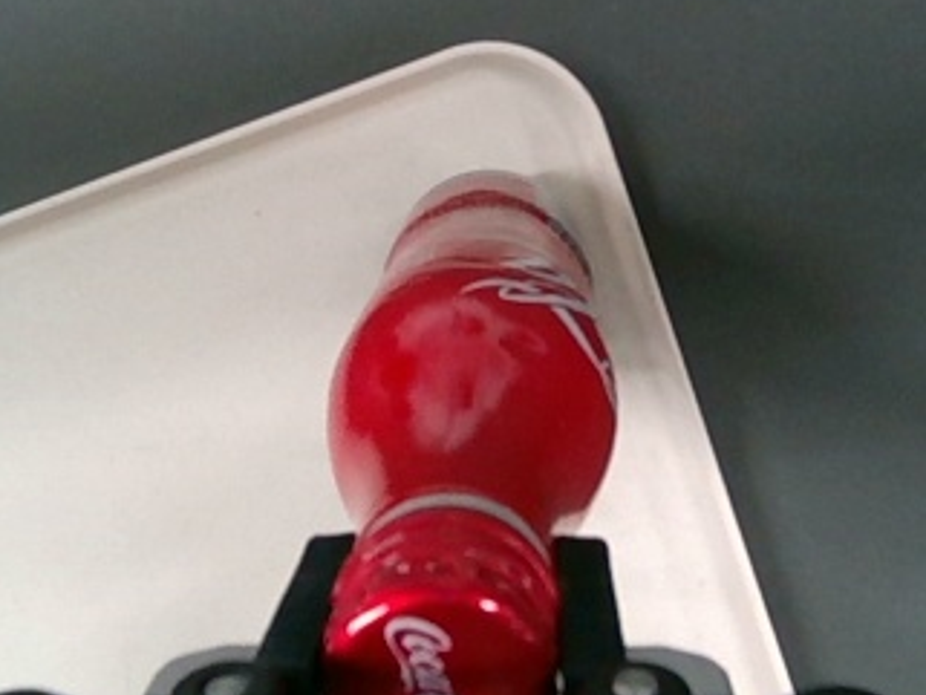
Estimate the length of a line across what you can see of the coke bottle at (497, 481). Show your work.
Physical size ≈ 4.0 cm
Endpoints: (337, 478), (599, 484)
Apparent size = √((599 - 337)² + (484 - 478)²) = 262 px
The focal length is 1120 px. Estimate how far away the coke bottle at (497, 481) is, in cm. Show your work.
Distance = focal length · physical size / apparent size = 1120 · 4.0 / 262 = 17.1 cm
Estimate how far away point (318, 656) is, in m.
0.12
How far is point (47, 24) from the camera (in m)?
0.33
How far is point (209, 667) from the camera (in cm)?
11.3
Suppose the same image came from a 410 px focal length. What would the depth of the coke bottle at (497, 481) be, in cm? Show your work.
Distance = focal length · physical size / apparent size = 410 · 4.0 / 262 = 6.3 cm
